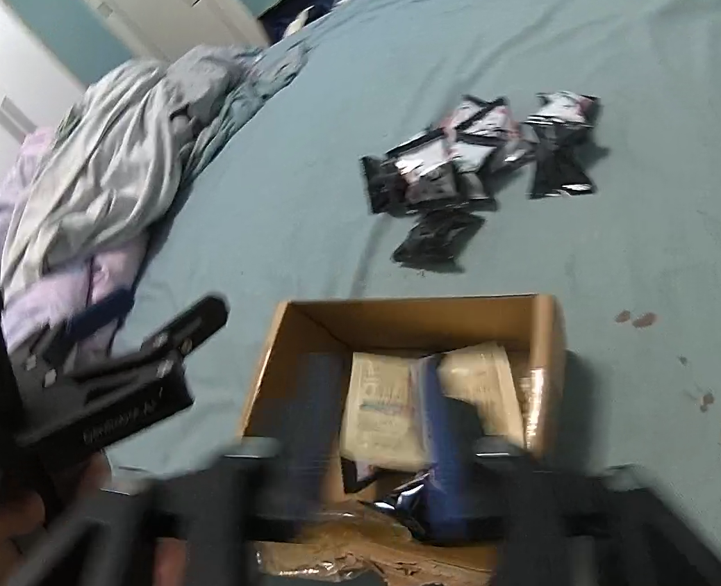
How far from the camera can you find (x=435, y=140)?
0.363 metres

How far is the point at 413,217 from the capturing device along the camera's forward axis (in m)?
0.377

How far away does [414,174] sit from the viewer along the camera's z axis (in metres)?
0.341

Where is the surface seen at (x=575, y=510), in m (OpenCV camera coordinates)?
(0.040, 0.042, 0.067)

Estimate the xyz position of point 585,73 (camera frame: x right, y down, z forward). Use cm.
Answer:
(22.3, -21.4, 34.5)

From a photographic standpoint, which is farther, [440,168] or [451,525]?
[440,168]

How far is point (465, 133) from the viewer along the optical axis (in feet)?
1.166

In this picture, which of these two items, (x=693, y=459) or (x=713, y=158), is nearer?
(x=693, y=459)

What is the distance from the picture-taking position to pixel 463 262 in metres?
0.322

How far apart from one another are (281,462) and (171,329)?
0.138 metres

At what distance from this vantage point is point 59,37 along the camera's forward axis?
6.196 ft

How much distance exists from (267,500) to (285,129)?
2.163 feet

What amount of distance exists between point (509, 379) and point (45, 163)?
0.960m

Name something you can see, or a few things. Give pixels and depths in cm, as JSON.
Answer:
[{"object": "open cardboard box", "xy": [545, 343], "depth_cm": 19.7}]

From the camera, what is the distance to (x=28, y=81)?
1266 millimetres

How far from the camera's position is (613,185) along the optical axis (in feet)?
0.902

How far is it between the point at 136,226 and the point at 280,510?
729 millimetres
